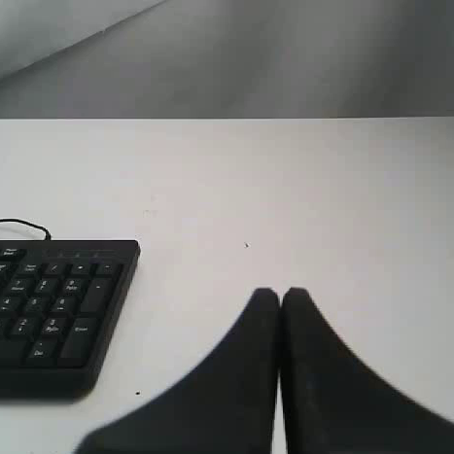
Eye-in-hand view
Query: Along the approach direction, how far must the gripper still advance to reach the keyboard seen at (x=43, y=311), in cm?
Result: 18.6 cm.
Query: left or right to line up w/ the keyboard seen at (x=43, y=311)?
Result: Left.
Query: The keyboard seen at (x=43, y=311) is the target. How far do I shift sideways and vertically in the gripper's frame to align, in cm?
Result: Left by 15.7 cm and down by 10.4 cm.
